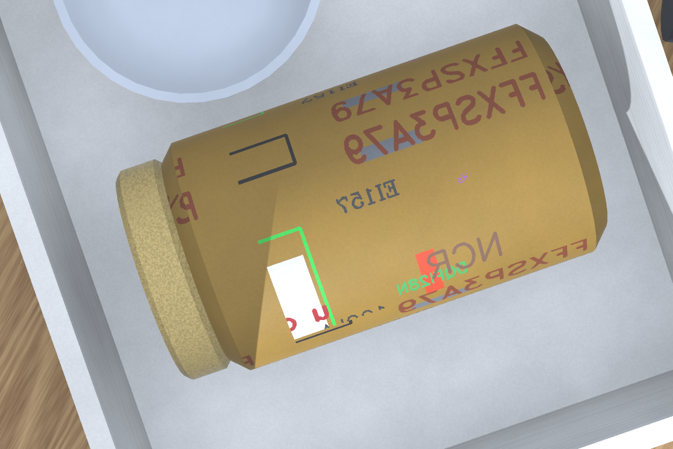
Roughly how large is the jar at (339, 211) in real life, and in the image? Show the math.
Real span ≈ 14.0 cm
Edge pixels: (141, 280), (585, 126)
Span in the image = √((585 - 141)² + (280 - 126)²) = 470 px
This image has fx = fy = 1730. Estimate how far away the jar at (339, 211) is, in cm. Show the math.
Depth = focal length · real span / span in the image = 1730 · 14.0 / 470 = 51.5 cm
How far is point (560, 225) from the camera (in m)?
0.520
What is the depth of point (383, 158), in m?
0.511
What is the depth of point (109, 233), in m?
0.585
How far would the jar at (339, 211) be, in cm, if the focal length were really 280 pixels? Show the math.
Depth = focal length · real span / span in the image = 280 · 14.0 / 470 = 8.3 cm
